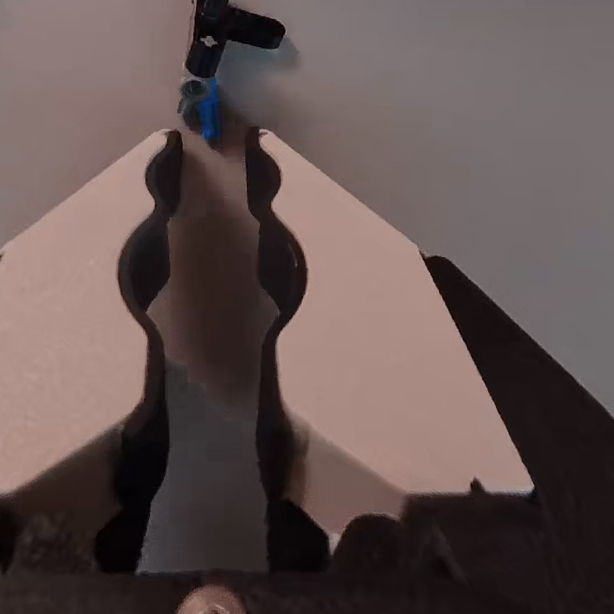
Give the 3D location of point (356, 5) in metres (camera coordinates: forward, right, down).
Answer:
(0.153, 0.012, -0.078)

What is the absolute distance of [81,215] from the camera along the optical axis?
9.8 centimetres

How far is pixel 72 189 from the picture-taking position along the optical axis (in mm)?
145

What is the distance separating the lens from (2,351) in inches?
3.02

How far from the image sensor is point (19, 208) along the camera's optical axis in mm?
144

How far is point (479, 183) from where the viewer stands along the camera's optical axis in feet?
0.520

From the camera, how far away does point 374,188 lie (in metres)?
0.155

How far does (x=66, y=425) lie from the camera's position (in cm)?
7.0

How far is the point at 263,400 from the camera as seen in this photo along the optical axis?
9.0 cm

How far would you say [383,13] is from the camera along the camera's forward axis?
6.05 inches
